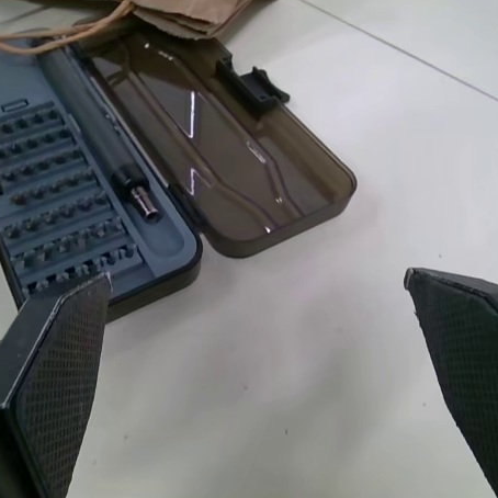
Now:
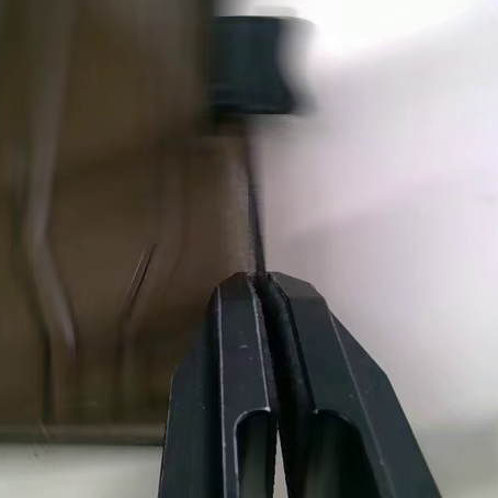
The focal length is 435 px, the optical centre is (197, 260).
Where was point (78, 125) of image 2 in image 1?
[206, 122]
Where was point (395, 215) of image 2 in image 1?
[357, 129]
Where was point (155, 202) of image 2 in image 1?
[253, 140]
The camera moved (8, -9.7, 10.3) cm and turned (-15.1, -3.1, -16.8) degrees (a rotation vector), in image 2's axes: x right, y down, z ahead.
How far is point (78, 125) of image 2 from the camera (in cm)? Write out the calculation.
In image 1: (206, 122)
Lens distortion: small
Without the rotation = (206, 122) rotated by (15.1, 3.1, 16.8) degrees = (295, -5)
Parallax in x = 295 - 78 = 217 px
Pixels from centre = 295 - 197 = 98 px
Depth = (focal length × move right - pixels from centre × move ahead) / parallax = (435 × 8 - 98 × 10.3) / 217 = (3480 - 1009.4) / 217 = 2470.6 / 217 = 11.4 cm
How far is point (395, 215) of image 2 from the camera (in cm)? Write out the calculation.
In image 1: (357, 129)
Lens distortion: small
Without the rotation = (357, 129) rotated by (15.1, 3.1, 16.8) degrees = (457, 53)
Parallax in y = 53 - 215 = -162 px
Pixels from centre = 53 - 260 = -207 px
Depth = (focal length × move down - pixels from centre × move ahead) / parallax = (435 × (-9.7) - (-207) × 10.3) / (-162) = (-4219.5 - (-2132.1)) / (-162) = -2087.4 / (-162) = 12.9 cm
